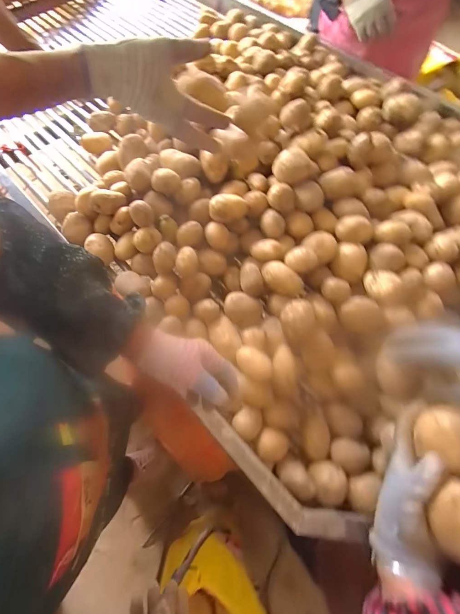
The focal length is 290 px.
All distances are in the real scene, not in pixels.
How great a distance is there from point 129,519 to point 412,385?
1.115 m

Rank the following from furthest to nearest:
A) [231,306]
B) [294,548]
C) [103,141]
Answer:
[294,548] > [103,141] > [231,306]

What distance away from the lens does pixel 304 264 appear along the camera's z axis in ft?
1.762

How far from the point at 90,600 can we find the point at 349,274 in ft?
4.330

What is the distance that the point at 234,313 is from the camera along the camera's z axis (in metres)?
0.546

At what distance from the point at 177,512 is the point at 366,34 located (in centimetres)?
155.3

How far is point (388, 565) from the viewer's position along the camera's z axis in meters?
0.394

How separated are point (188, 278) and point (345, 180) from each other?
36.4 cm

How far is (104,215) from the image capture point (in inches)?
21.95

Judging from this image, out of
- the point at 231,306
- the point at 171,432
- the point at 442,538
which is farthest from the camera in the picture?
the point at 171,432

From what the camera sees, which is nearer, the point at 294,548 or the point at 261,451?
the point at 261,451

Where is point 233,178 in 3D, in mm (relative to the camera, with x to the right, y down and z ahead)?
(2, -289, 601)

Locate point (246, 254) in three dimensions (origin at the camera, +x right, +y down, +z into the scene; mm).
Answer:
(28, -119, 607)

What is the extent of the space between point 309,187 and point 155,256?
32.7cm

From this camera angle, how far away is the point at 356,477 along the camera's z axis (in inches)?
20.07

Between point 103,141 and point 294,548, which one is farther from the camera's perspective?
point 294,548

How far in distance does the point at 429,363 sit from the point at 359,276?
7.42 inches

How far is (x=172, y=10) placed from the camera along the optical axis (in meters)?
0.880

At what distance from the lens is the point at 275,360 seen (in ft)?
1.679

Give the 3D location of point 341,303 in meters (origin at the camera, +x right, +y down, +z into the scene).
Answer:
(0.183, -0.018, 0.539)

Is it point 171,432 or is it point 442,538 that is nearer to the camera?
point 442,538

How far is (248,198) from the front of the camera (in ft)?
1.916

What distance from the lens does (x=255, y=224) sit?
61.8 centimetres
